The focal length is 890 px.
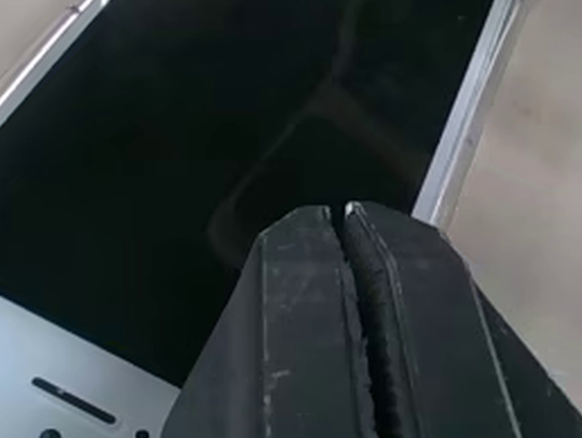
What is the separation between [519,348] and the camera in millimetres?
69

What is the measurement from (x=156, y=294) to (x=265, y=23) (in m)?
0.049

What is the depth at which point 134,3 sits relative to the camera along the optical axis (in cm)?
13.0

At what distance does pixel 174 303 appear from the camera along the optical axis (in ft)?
0.352

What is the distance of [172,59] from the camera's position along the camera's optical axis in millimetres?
127

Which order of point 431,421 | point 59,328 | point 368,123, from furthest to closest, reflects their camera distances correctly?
point 368,123 → point 59,328 → point 431,421

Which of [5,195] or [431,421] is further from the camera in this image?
[5,195]

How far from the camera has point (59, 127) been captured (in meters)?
0.116

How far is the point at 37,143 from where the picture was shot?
0.370 ft

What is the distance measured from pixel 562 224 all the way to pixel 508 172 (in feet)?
0.035

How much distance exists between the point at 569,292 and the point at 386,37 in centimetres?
4.7

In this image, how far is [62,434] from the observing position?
3.69 inches

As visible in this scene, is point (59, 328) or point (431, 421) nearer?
point (431, 421)

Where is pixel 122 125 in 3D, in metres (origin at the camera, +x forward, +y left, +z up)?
(0.119, 0.023, 0.013)

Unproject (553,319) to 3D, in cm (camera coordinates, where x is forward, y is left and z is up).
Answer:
(12.0, -3.5, -1.3)

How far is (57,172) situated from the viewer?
112 mm

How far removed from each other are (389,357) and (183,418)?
0.016m

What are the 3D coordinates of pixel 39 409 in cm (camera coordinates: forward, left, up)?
(9.5, 2.7, -2.0)

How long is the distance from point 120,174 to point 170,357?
1.03 inches

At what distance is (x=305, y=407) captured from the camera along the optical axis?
0.063 metres

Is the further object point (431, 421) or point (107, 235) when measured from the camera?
point (107, 235)

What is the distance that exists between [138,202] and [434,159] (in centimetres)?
4.4

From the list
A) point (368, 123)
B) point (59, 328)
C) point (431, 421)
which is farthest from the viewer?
point (368, 123)
